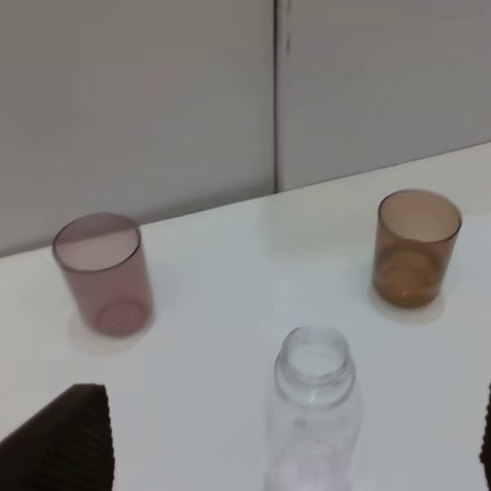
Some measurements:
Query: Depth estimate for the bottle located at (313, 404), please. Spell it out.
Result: Four hundred seventy-three millimetres.
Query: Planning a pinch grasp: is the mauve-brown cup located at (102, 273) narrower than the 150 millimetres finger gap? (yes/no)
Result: Yes.
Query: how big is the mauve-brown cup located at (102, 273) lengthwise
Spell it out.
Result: One hundred three millimetres.
